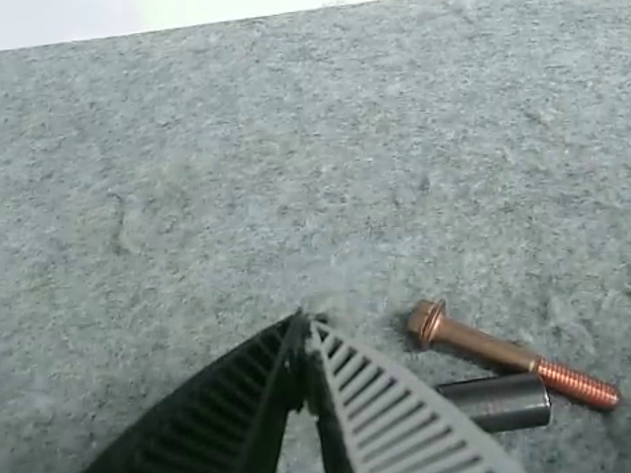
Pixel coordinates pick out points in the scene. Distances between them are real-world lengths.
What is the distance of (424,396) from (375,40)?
0.32m

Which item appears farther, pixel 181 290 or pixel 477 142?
pixel 477 142

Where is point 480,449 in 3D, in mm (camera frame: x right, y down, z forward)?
(25, 32, 89)

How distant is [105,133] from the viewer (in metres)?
0.34

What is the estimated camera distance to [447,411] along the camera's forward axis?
98 mm

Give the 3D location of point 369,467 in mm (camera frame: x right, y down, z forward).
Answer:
(8, 34, 88)

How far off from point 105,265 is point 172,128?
0.10 metres

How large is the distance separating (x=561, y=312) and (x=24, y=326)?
21.6 cm

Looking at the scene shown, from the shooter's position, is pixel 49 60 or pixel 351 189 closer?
pixel 351 189

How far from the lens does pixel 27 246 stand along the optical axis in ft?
0.94

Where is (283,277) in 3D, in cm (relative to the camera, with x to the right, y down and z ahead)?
(-1.4, 1.7, 25.5)

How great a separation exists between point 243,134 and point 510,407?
8.10 inches

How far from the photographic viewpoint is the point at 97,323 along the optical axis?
0.817 ft

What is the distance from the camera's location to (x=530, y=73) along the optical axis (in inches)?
13.36

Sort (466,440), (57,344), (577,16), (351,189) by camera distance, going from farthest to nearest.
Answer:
1. (577,16)
2. (351,189)
3. (57,344)
4. (466,440)

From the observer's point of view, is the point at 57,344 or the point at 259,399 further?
the point at 57,344

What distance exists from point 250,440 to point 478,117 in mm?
262

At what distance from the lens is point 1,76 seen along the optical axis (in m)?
0.40

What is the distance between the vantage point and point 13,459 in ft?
0.70

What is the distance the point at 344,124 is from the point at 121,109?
5.39 inches

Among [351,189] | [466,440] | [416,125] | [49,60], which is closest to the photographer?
[466,440]

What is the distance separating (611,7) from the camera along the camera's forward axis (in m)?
0.38

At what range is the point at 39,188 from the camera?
0.32m
